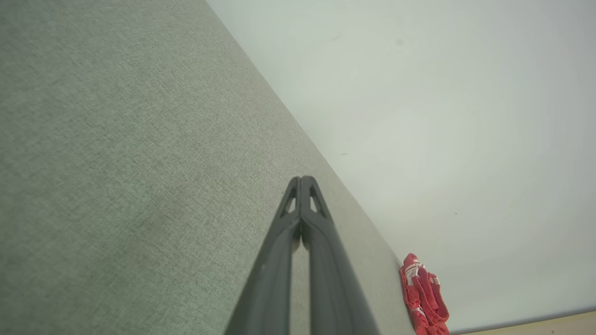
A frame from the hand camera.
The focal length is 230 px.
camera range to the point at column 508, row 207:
68.0 cm
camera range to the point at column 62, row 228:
12.0 cm
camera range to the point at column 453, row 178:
67.9 cm
